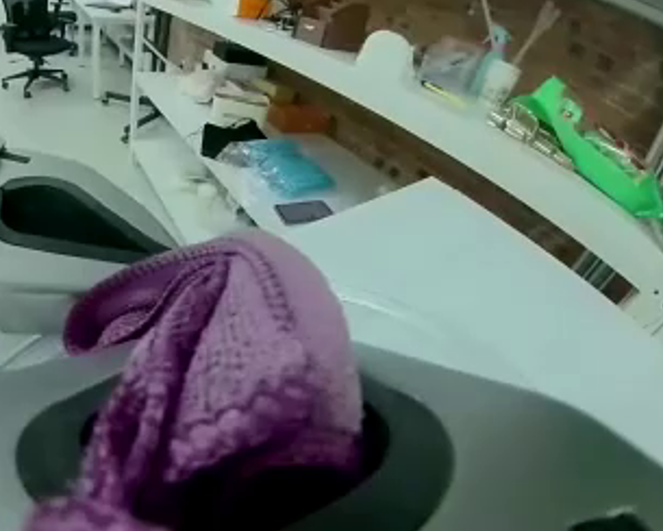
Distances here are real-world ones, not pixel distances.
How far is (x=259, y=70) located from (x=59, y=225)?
1536mm

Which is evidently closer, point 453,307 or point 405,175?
point 453,307

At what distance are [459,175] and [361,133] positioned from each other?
44.7 cm

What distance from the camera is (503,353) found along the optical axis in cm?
20.1

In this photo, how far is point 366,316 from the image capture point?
188 mm

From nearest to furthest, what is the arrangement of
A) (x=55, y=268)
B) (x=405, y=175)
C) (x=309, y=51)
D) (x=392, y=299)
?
(x=55, y=268) < (x=392, y=299) < (x=309, y=51) < (x=405, y=175)

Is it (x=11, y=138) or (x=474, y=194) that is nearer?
(x=474, y=194)

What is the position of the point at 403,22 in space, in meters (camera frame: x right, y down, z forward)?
(0.319, -0.861, 1.022)

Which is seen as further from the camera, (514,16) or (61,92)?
(61,92)

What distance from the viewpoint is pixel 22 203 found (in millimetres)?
101

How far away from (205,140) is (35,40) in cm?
264.4

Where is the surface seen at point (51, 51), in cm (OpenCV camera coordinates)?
(-233.2, -171.9, 168.2)

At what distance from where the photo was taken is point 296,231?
22.1cm

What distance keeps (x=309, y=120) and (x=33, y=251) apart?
1.366 meters

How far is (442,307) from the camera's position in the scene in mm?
213

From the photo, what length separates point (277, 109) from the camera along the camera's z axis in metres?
1.213

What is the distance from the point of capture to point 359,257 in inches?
8.76

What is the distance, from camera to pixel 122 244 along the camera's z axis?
0.123 meters

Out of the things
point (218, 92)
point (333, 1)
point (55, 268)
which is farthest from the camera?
point (218, 92)

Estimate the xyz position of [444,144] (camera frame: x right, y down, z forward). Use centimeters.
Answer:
(17.6, -17.1, 47.7)

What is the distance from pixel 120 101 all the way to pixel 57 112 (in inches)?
21.81

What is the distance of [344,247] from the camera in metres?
0.226

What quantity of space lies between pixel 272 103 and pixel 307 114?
162 mm
